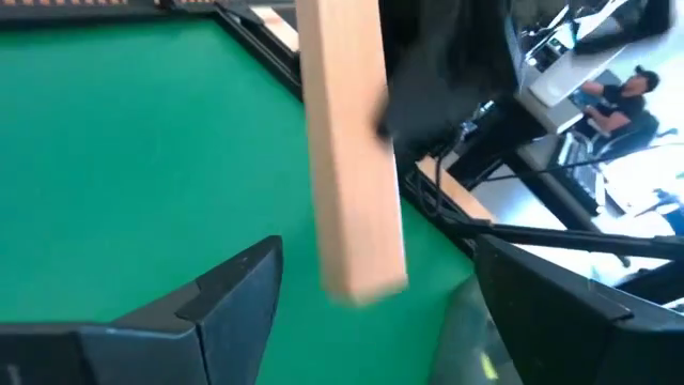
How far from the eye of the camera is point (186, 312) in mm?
62

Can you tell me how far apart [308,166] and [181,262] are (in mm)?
209

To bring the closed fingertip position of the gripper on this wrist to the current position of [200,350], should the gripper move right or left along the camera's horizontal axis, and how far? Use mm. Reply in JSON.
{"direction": "left", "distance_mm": 36}

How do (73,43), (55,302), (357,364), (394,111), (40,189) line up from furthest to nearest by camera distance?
(73,43) > (357,364) > (40,189) > (55,302) > (394,111)

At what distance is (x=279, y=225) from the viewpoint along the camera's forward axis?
36.7 centimetres

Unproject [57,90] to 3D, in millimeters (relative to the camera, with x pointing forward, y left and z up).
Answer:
(318, 267, 98)

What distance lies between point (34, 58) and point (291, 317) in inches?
13.51

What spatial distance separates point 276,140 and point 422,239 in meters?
0.24

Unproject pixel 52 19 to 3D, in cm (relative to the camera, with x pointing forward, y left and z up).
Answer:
(34.9, 29.7, 17.9)

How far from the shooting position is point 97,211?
0.27m

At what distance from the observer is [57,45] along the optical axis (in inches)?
13.64

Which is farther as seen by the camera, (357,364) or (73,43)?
(73,43)

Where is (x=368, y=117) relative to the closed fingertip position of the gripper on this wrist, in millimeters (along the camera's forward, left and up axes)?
(12, 2, 47)

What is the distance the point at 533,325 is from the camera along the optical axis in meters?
0.08

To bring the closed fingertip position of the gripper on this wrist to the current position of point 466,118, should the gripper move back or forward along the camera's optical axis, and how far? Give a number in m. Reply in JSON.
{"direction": "forward", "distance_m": 0.045}

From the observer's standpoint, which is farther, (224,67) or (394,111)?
(224,67)

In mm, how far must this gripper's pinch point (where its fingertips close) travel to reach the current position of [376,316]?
278

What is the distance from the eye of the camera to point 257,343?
8.8 cm

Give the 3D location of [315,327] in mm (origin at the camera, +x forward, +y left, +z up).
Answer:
(318, 27, -121)

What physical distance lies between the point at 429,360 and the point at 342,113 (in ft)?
1.10

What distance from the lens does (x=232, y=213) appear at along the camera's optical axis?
0.34 m

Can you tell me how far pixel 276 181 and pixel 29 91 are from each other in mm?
236

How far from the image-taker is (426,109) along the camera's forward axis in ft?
0.45

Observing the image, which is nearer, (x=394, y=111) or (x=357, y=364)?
(x=394, y=111)

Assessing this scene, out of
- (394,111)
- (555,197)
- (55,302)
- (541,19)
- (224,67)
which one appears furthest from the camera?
(555,197)

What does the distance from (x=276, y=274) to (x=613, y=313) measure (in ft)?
0.26

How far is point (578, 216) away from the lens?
0.75 meters
